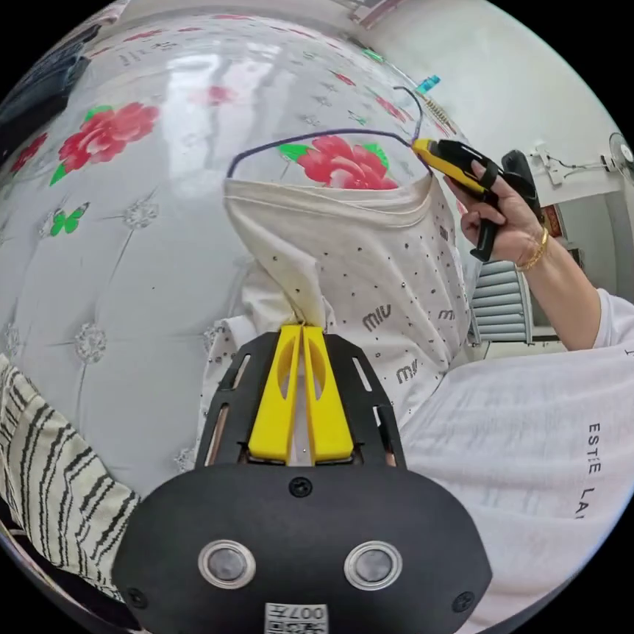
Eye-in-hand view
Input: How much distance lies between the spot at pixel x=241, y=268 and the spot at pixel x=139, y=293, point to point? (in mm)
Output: 100mm
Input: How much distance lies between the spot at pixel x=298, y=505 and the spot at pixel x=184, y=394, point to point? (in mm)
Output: 160mm
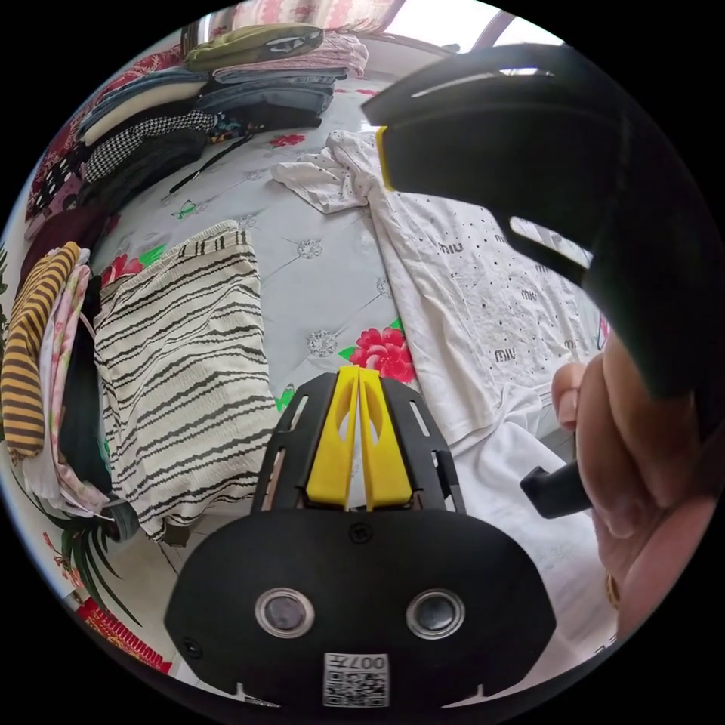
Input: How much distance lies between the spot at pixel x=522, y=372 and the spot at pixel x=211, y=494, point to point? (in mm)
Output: 457mm
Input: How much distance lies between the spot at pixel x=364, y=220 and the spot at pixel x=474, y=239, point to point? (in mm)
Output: 209mm
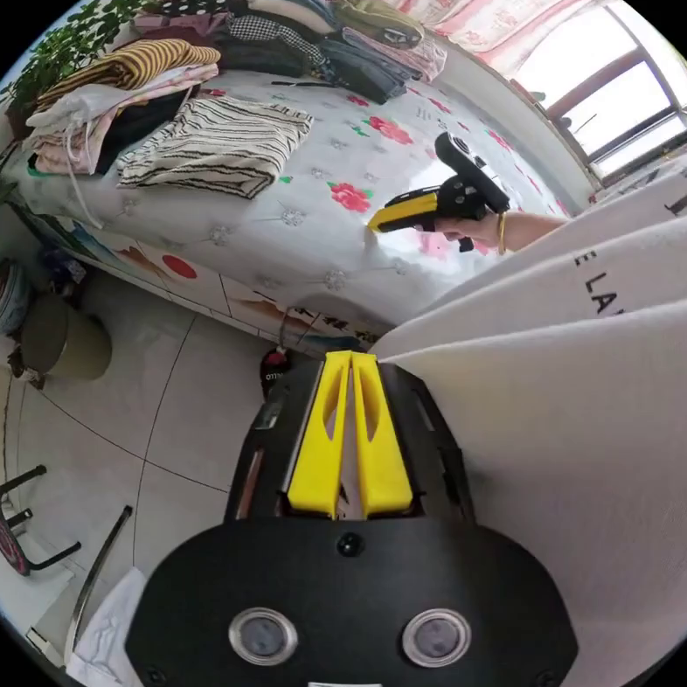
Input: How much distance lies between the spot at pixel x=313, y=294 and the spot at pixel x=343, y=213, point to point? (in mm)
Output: 163mm
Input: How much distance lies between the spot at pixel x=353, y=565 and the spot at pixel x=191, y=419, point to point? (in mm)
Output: 1096mm
